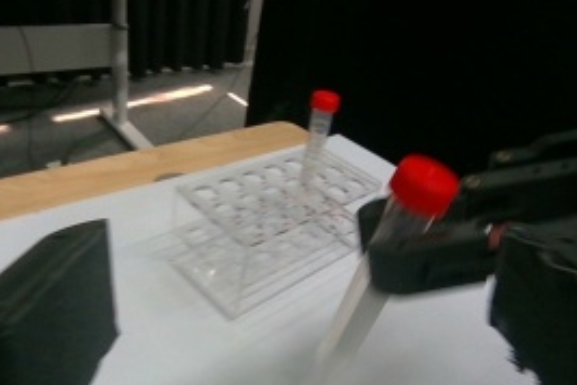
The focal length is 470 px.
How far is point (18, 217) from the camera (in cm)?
39.5
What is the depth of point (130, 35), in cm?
219.9
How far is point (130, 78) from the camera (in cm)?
231.5
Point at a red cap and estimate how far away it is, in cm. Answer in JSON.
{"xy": [422, 180], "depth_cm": 15.3}
